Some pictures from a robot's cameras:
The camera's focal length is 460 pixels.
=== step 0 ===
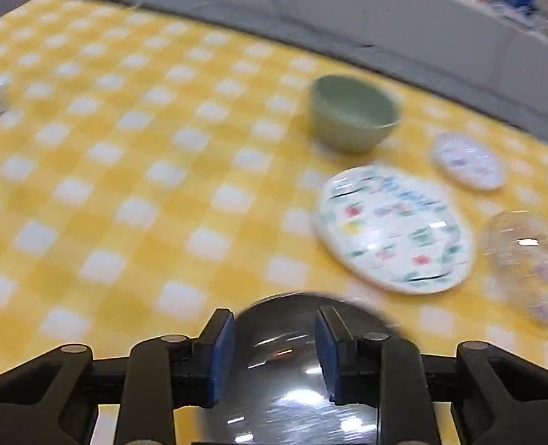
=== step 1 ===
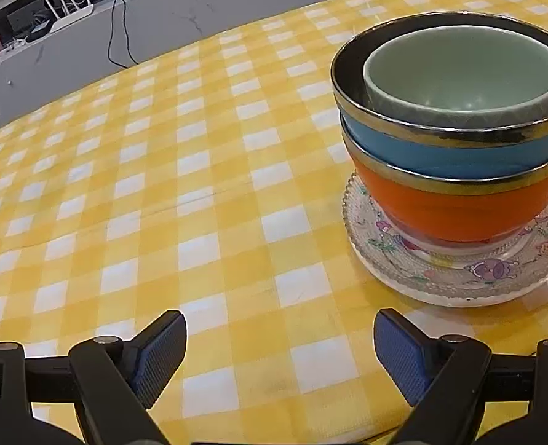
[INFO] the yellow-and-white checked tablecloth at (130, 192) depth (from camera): 395 millimeters
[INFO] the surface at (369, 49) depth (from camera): 227 millimeters
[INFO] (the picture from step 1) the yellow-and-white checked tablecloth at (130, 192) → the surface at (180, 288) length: 138 millimeters
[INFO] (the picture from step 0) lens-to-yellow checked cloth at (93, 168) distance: 385 millimeters
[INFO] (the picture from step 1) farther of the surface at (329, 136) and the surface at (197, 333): The surface at (329, 136)
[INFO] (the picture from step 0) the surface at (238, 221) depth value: 378 millimeters
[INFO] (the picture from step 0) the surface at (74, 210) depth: 349 millimeters
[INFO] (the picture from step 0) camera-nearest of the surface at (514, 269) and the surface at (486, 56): The surface at (514, 269)
